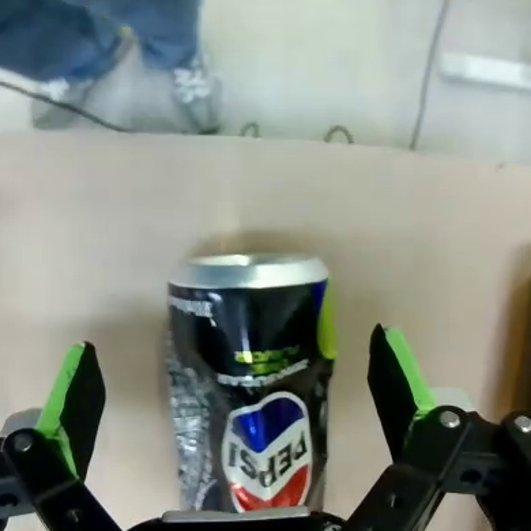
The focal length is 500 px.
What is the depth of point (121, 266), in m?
0.183
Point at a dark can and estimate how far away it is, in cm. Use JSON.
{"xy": [252, 332], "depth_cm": 13.5}
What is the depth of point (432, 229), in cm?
18.0
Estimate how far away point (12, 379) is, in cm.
18.8
